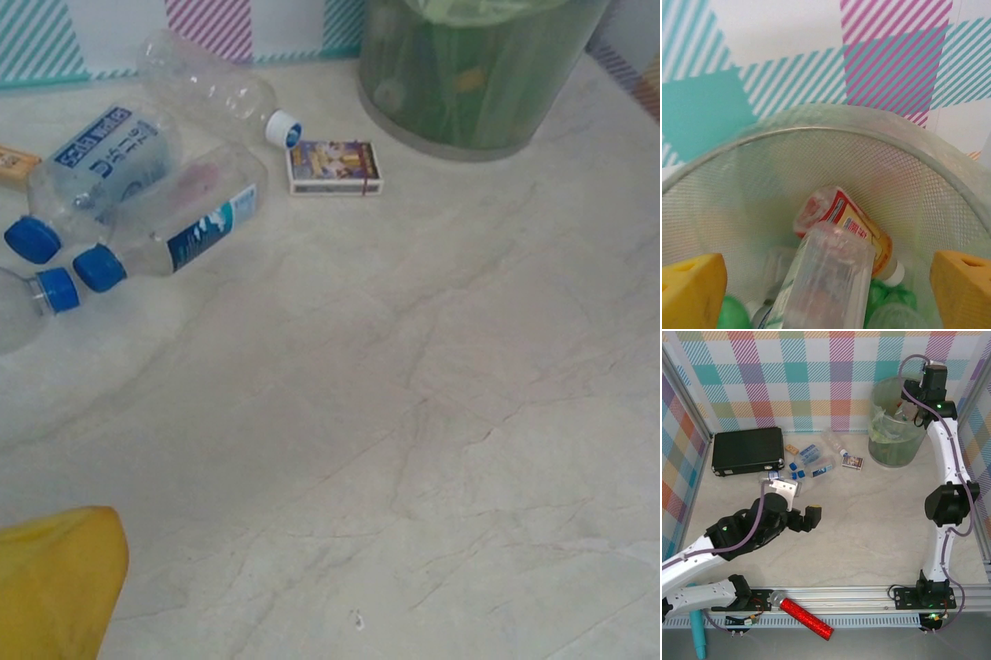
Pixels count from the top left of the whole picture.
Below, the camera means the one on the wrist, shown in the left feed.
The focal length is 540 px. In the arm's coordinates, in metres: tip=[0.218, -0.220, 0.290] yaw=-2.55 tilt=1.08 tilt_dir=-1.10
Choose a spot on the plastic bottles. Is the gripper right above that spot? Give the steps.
Plastic bottles: at (164, 226)
Going straight down, the gripper lands at: (292, 655)
Error right in the picture ≈ -0.122 m
Error up in the picture ≈ 0.263 m
Picture right, in the arm's axes = (cos(yaw), sin(yaw)) = (cos(-2.55), sin(-2.55)) = (-0.830, -0.558)
Picture up, in the arm's axes = (-sin(yaw), cos(yaw)) = (0.558, -0.830)
Move = error right · picture right + error up · picture up = -0.122 · (-0.830, -0.558) + 0.263 · (0.558, -0.830) = (0.248, -0.150) m
New position = tip + move = (0.218, -0.220) + (0.248, -0.150) = (0.466, -0.370) m
Length of the move = √(0.248² + (-0.150)²) = 0.290 m
Lined up (within 0.02 m)? 0.290 ≥ 0.02, so no
